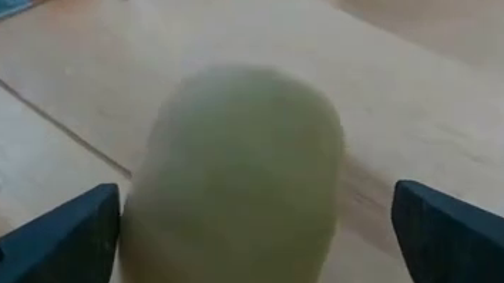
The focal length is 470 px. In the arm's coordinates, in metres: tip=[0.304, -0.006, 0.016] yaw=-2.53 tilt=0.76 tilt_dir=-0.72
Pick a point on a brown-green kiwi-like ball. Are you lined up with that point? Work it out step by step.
Brown-green kiwi-like ball: pixel (234, 161)
Going straight down, the gripper lands at: (267, 208)
Gap right in the picture ≈ -0.004 m
Gap up in the picture ≈ 0.006 m
Picture right, in the arm's axes = (cos(yaw), sin(yaw)) = (cos(-2.53), sin(-2.53)) = (-0.819, -0.574)
Picture up, in the arm's axes = (-sin(yaw), cos(yaw)) = (0.574, -0.819)
Move = gap right × picture right + gap up × picture up = -0.004 × (-0.819, -0.574) + 0.006 × (0.574, -0.819) = (0.007, -0.003) m
New position = tip + move = (0.304, -0.006) + (0.007, -0.003) = (0.311, -0.009) m
Length of the move = √(0.007² + (-0.003)²) = 0.008 m
Lined up (within 0.02 m)? 0.008 < 0.02, so yes
